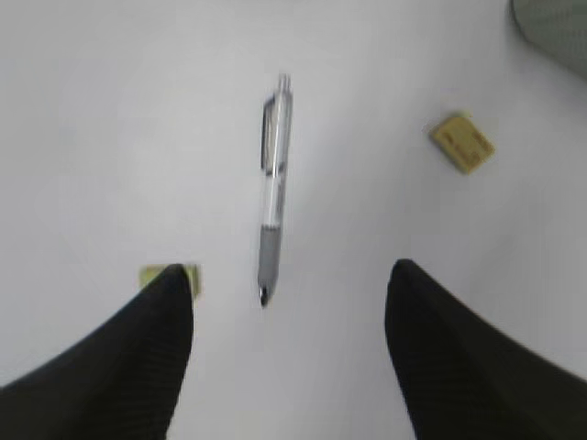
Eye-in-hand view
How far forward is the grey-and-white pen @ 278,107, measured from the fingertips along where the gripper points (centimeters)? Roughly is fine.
About 16 cm.
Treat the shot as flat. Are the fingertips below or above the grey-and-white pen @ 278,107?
Below.
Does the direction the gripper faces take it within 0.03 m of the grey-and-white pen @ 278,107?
Yes.
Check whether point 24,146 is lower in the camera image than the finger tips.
No.
